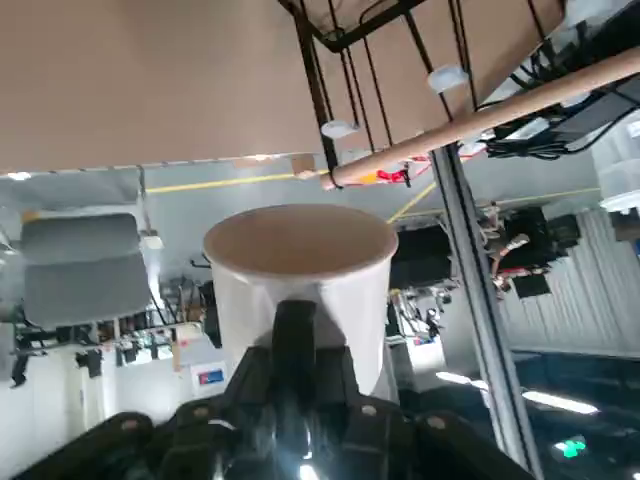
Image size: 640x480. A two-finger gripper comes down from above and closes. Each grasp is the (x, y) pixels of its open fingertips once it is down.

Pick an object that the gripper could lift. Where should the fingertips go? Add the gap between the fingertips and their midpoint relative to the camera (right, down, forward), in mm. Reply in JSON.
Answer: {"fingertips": [[401, 53], [473, 20]], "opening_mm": 44, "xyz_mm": [68, -125, 232]}

